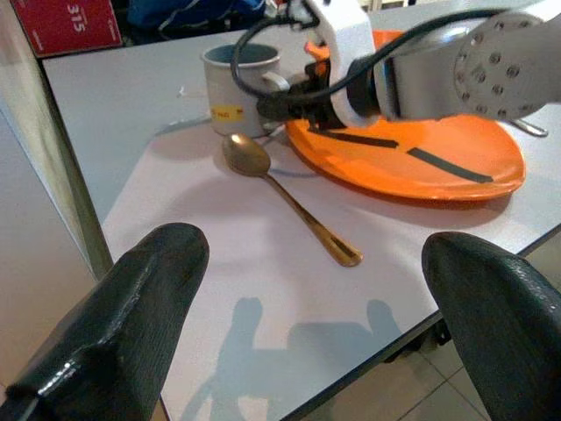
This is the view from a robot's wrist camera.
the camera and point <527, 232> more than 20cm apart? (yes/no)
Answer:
Yes.
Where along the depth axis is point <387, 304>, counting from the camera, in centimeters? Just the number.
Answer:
21.4
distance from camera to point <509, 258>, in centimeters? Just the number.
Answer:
7.3
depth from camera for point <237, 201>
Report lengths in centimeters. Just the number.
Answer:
28.9
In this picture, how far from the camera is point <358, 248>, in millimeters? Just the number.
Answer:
248
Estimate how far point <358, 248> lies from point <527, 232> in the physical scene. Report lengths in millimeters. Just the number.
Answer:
130
